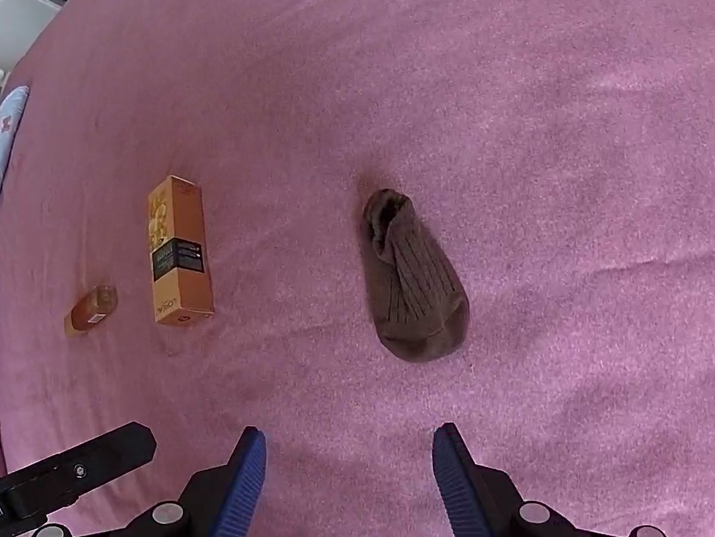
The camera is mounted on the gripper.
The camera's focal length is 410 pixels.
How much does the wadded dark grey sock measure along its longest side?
Approx. 0.10 metres.
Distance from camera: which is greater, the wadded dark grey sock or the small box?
The small box.
